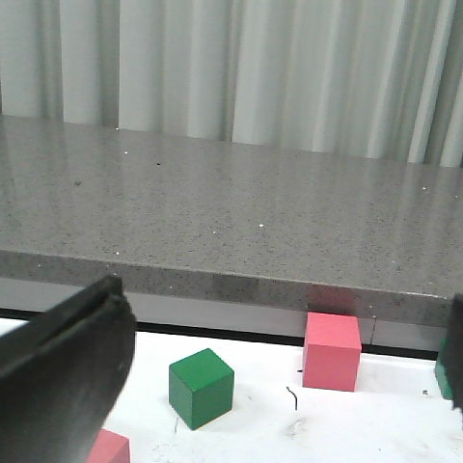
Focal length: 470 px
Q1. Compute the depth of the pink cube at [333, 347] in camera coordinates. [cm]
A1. 51.4

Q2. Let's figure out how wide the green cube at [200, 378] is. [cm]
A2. 7.4

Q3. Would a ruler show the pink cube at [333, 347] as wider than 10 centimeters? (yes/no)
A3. no

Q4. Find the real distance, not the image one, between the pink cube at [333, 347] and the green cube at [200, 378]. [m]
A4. 0.143

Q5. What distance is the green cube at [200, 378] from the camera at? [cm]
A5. 46.3

